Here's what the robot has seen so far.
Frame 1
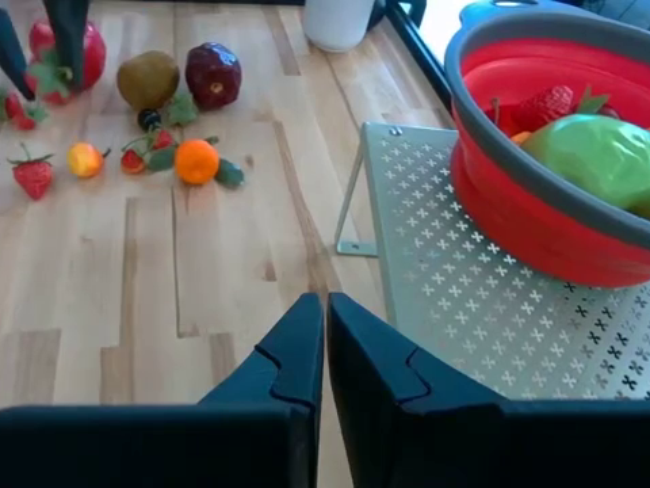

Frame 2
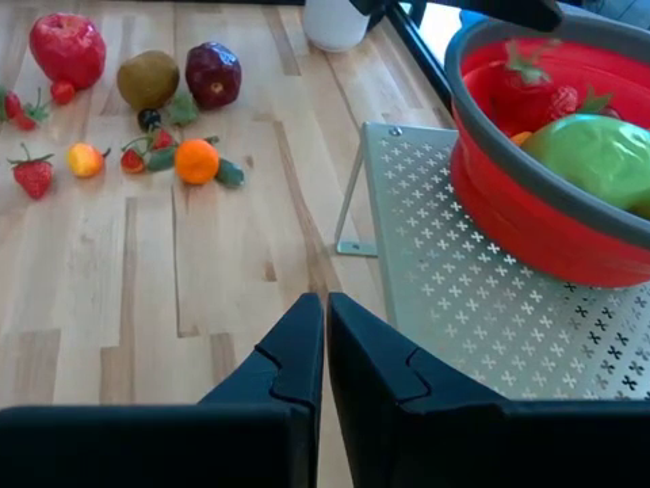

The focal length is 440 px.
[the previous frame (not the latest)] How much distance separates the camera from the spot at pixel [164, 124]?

0.482 meters

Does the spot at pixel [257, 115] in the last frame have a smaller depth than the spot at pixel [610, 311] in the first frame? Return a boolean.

False

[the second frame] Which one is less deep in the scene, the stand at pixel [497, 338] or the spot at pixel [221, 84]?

The stand at pixel [497, 338]

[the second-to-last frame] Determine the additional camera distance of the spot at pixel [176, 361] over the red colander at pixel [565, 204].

0.136 meters

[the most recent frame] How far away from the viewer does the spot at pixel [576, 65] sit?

0.306 meters

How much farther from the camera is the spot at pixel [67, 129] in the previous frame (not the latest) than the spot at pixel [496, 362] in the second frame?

0.234 meters

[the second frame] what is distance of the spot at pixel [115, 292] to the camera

0.351 meters

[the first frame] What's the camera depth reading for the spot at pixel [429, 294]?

0.240 meters

